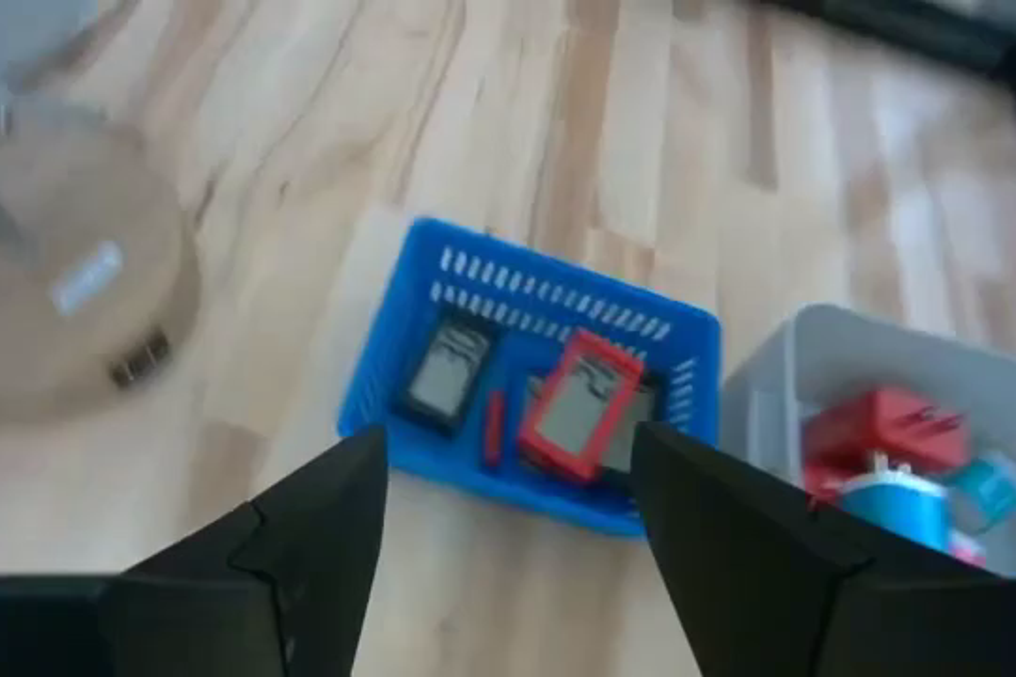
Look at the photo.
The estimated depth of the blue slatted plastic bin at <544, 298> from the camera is 30 cm.
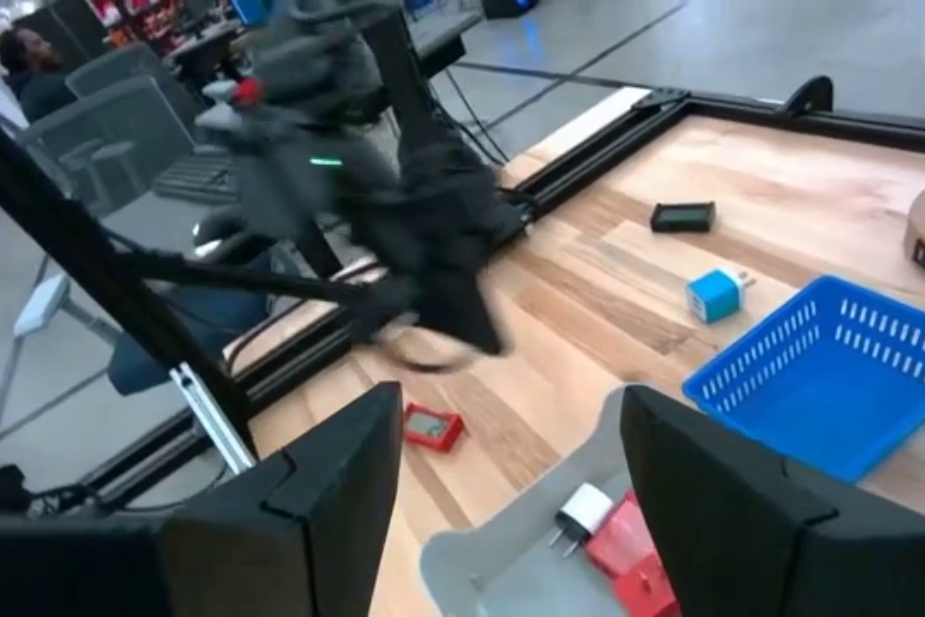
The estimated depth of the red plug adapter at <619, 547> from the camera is 37 cm.
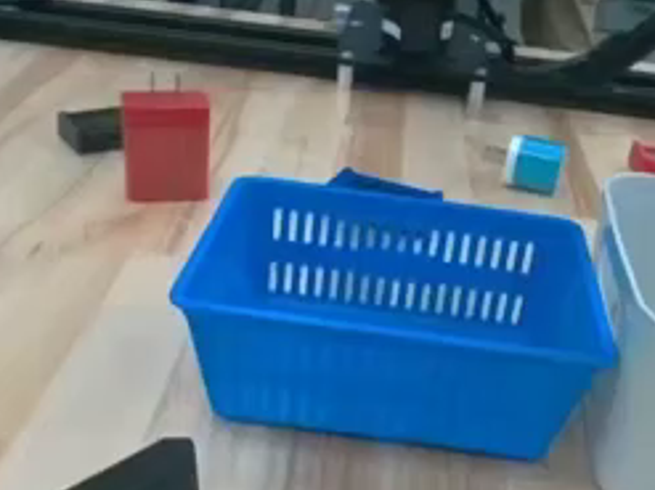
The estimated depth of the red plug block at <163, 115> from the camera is 46 cm.
